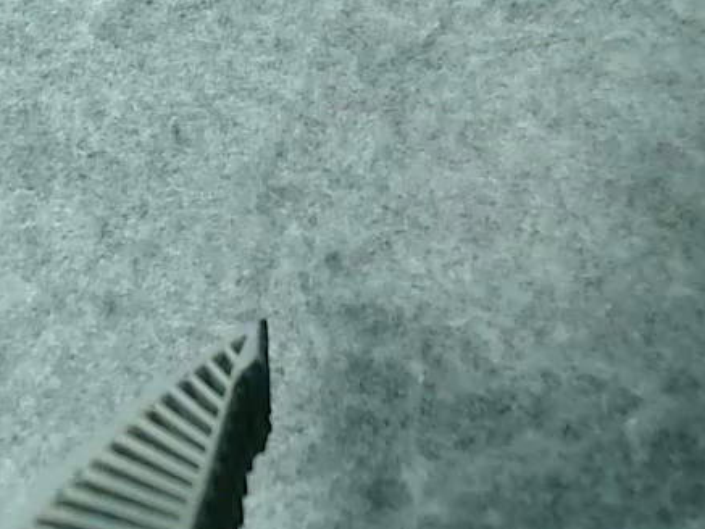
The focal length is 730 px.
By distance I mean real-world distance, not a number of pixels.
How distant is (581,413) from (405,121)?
74 millimetres

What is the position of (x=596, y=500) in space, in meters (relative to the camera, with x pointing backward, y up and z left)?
(-0.140, -0.044, -0.045)

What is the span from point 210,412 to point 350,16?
11.3 cm

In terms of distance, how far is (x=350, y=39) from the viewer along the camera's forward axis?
0.18 metres

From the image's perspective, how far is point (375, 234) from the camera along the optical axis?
6.34 inches

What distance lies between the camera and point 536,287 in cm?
15.2

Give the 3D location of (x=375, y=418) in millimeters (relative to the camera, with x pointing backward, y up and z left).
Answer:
(-150, -31, -5)

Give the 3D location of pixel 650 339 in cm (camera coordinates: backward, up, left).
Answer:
(-14.6, -1.5, -5.9)

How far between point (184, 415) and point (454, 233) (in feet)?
0.26

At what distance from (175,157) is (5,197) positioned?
0.04 meters

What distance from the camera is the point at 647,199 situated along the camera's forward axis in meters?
0.15

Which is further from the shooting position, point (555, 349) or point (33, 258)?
point (33, 258)

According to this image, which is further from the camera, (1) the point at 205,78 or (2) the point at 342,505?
(1) the point at 205,78

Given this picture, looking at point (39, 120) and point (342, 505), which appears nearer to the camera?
point (342, 505)

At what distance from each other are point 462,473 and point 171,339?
0.221 ft

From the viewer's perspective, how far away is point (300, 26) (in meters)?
0.18

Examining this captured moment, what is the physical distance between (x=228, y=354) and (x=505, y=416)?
62mm

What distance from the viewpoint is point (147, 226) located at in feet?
0.56

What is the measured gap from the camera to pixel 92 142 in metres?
0.18

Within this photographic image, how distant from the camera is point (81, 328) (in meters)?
0.17

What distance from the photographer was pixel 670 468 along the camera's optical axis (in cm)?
13.9
